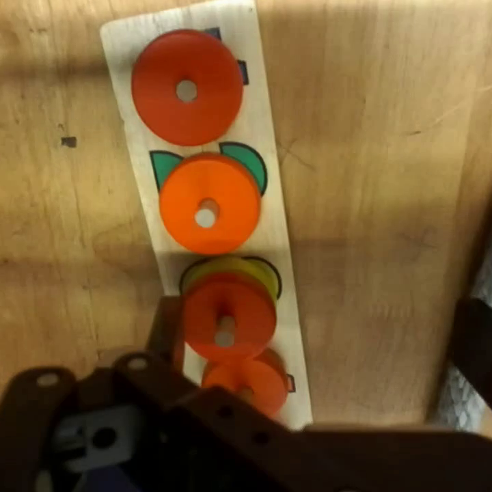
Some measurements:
Scanning sideways across the image, starting from which edge, right or left, would the red circle at <165, 103> turn up sooner?
[1] left
[2] right
[1] left

Suppose the picture is spun 180°: on which side of the orange circle at <183, 218> does the yellow circle at <268, 275> land, left or right?
[1] right
[2] left
[2] left

In top-left-origin pixel coordinates, would checking whether the y of the red circle at <165, 103> is below the y of the orange circle at <183, 218> numerically return true?
[1] no
[2] yes
[2] yes

If the image were spun a whole turn in its own plane, would the yellow circle at <268, 275> lie to the right or left of the red circle at <165, 103>?
[1] right
[2] left
[1] right

